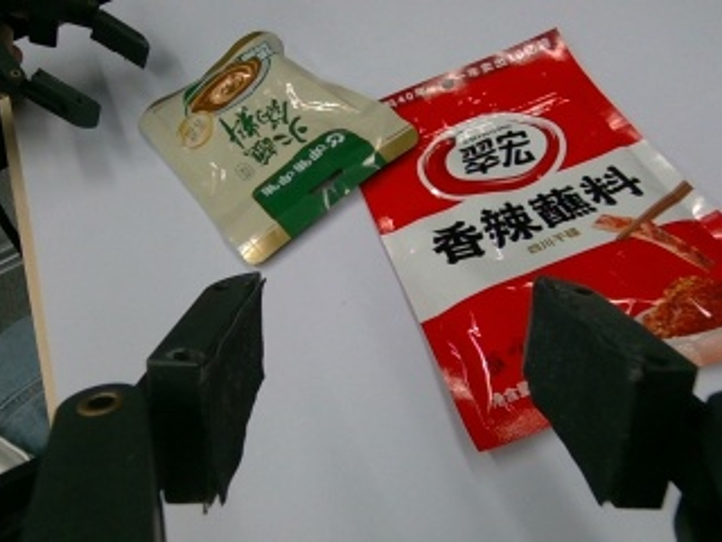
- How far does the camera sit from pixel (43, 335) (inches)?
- I'd say 11.2 in.
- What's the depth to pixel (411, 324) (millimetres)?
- It's roughly 248 mm from the lens.
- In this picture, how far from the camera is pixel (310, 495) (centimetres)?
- Its depth is about 21.4 cm.
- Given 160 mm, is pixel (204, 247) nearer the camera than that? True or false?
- False
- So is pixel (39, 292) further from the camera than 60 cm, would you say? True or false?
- False
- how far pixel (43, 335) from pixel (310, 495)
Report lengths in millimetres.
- I'd say 190 mm.
